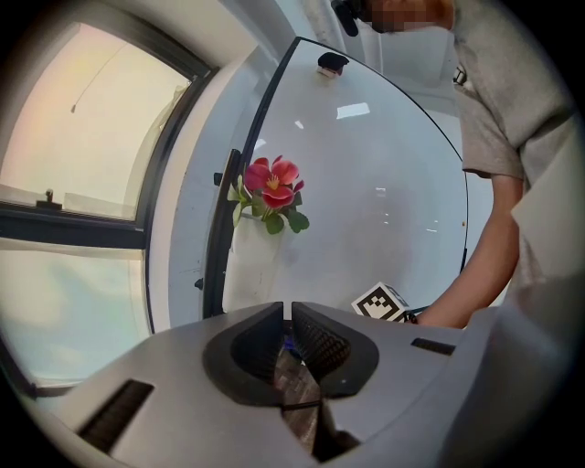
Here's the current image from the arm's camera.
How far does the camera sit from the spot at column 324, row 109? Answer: 25.6 cm.
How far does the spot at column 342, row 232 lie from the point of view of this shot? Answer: Close to 28.4 cm.
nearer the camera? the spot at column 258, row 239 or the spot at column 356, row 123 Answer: The spot at column 258, row 239 is closer to the camera.
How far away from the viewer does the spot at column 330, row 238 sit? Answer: Estimated at 27.9 cm.
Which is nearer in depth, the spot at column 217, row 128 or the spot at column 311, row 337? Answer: The closer one is the spot at column 311, row 337.
